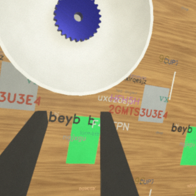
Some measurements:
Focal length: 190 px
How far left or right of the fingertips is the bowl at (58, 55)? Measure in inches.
Left: 1.3 inches

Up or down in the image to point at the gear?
Up

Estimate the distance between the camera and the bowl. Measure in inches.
~8.0 inches

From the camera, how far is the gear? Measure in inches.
~7.6 inches

